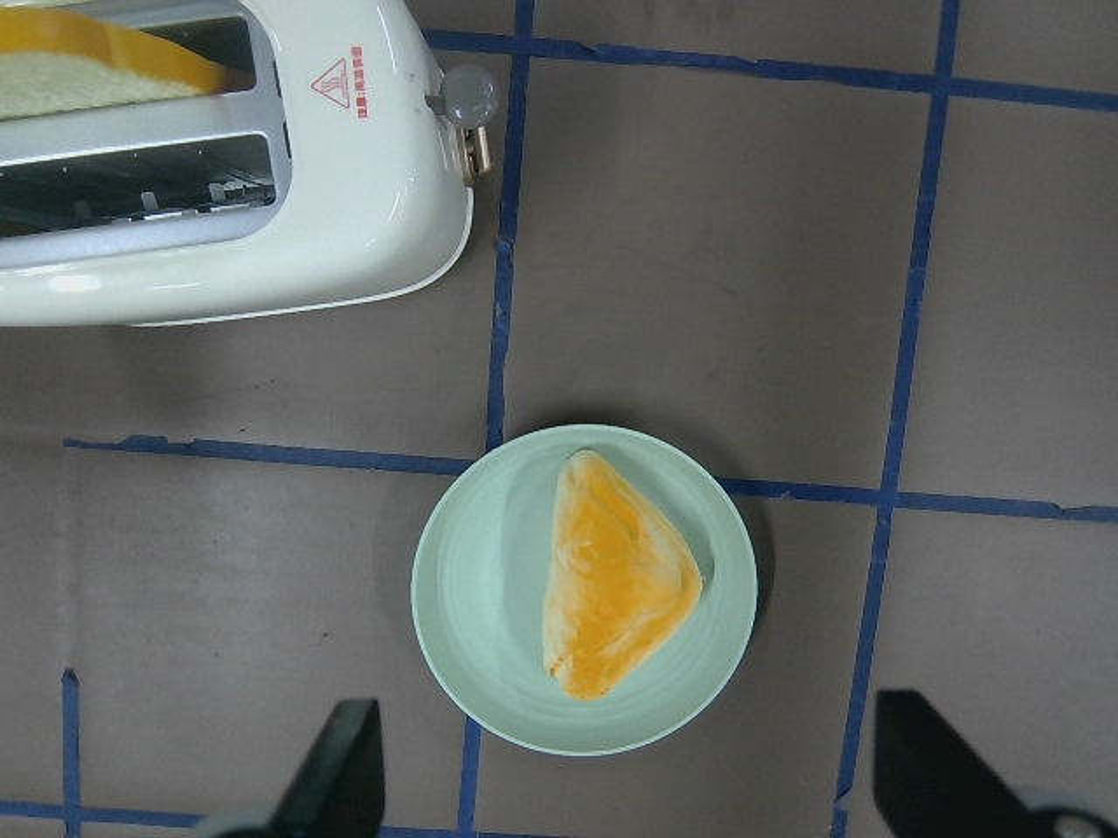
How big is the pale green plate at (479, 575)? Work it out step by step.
Real span ≈ 20.0 cm
Edges: (413, 590), (755, 590)
Span in the image = 755 - 413 = 342 px
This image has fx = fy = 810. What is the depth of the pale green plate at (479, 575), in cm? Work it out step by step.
Depth = focal length · real span / span in the image = 810 · 20.0 / 342 = 47.4 cm
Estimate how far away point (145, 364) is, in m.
0.466
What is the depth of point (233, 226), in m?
0.304
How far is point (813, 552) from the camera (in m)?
0.493
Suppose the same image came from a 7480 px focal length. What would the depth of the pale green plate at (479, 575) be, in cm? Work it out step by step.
Depth = focal length · real span / span in the image = 7480 · 20.0 / 342 = 437.4 cm
